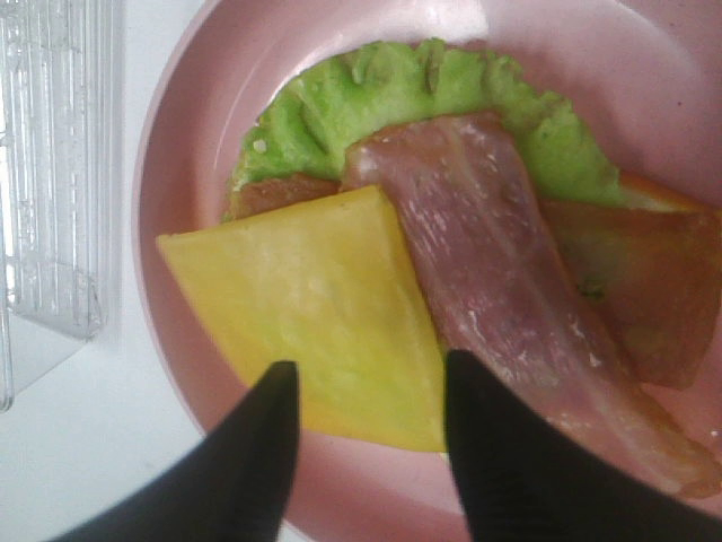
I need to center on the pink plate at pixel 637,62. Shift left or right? right
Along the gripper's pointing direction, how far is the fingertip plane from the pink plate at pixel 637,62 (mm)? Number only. 50
